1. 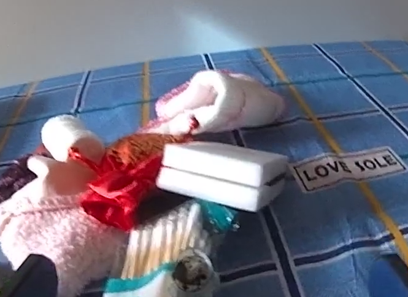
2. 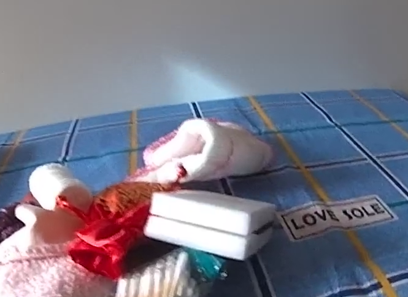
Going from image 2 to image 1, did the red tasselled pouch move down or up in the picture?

up

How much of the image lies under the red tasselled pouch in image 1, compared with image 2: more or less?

more

